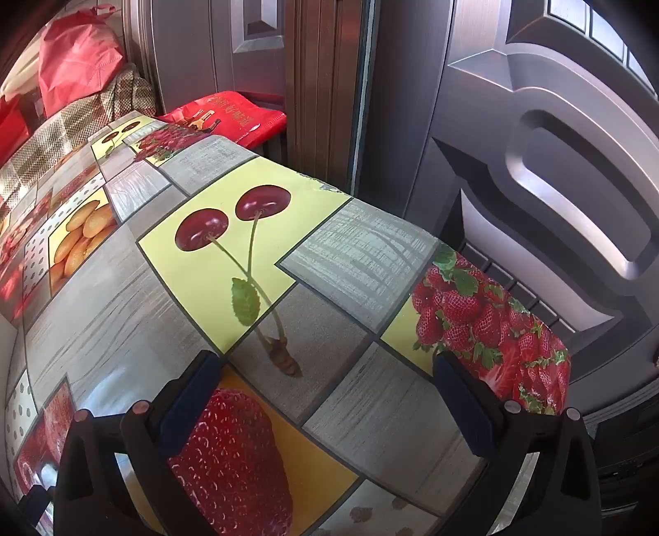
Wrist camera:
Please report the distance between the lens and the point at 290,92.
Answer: 26.9 centimeters
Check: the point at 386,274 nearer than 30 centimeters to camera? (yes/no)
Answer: yes
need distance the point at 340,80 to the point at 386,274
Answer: 23.7 centimeters
